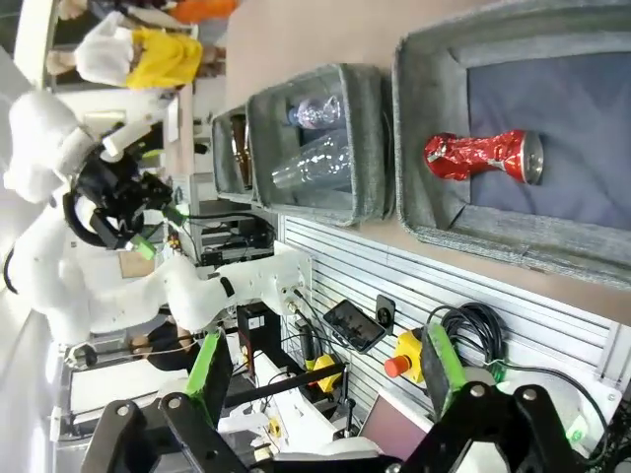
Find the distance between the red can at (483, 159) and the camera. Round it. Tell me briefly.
Depth: 31 cm.
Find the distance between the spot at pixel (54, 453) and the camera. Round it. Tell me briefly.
Depth: 226 cm.
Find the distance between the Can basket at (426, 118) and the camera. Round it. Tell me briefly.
Depth: 38 cm.
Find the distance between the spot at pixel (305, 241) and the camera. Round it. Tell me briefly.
Depth: 103 cm.
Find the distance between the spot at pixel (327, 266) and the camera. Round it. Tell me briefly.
Depth: 95 cm.
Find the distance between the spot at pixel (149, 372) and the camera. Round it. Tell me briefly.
Depth: 332 cm.
